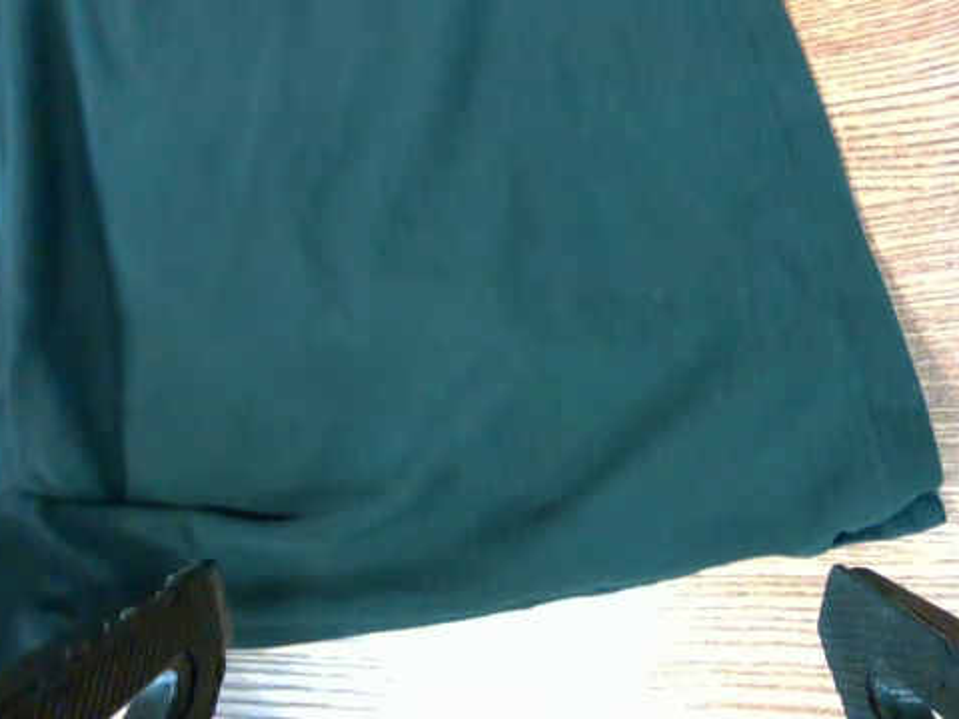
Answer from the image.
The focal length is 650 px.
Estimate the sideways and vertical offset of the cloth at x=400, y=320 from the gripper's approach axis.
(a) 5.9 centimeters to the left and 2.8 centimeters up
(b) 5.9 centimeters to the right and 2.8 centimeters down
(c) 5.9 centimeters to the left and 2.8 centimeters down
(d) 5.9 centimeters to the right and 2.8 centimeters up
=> c
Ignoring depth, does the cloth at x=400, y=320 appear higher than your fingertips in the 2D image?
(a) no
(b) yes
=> b
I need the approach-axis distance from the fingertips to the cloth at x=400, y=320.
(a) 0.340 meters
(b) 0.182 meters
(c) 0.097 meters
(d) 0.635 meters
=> b
